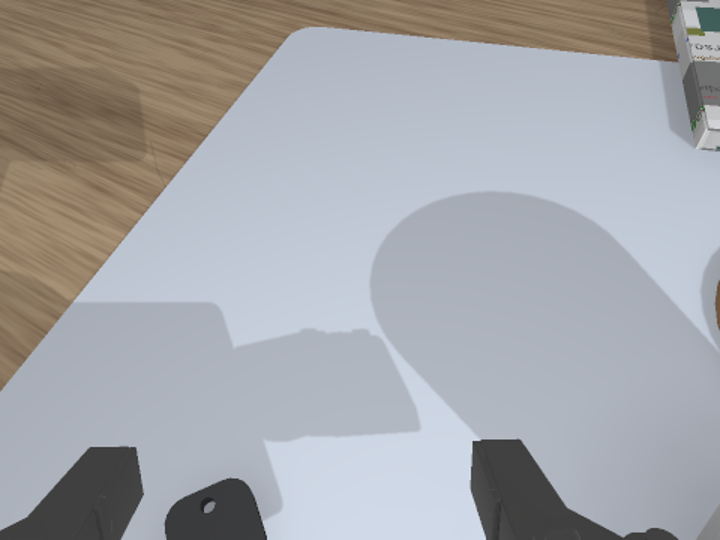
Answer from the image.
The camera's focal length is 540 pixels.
From the lens, point [6, 170] is about 25.0 cm away.
From the lens, point [138, 18] is about 34.4 cm away.
From the lens, point [105, 11] is about 35.4 cm away.
